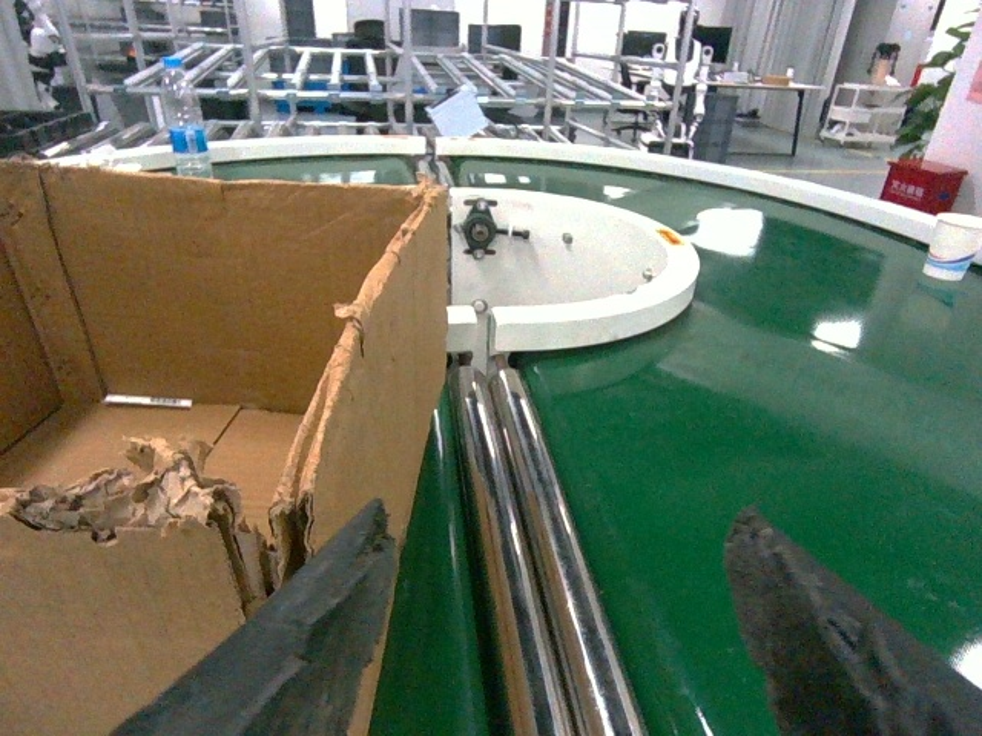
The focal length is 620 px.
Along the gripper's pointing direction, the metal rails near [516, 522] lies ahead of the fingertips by 9.6 in.
